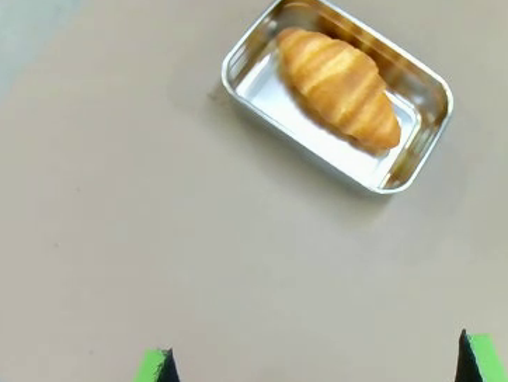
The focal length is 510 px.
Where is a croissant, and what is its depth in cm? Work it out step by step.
Location: (337, 82)
Edges: (278, 37), (400, 131)
Size in the image = √((400 - 278)² + (131 - 37)²) = 154 px
True size ≈ 14.2 cm
Distance from the camera = focal length × true size / size in the image = 510 × 14.2 / 154 = 47.0 cm
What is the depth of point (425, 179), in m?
0.478
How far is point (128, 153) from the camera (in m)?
0.434
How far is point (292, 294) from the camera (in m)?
0.435
